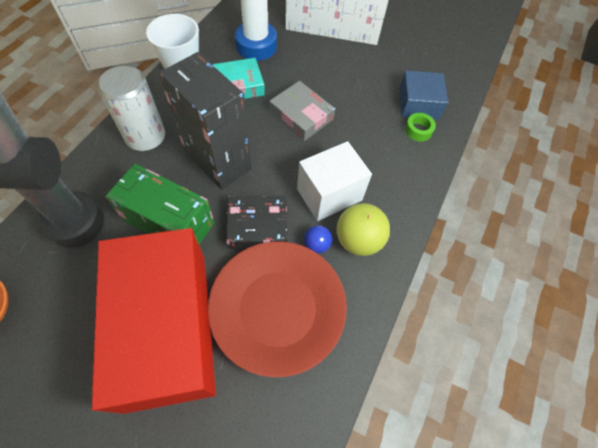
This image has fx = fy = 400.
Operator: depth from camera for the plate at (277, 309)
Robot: It's roughly 548mm from the lens.
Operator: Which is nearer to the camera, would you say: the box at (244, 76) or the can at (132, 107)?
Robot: Pretty sure it's the can.
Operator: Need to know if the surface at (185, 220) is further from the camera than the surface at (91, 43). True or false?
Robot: false
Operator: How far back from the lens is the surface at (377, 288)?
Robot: Depth: 572mm.
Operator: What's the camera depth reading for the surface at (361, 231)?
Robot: It's about 540mm away.
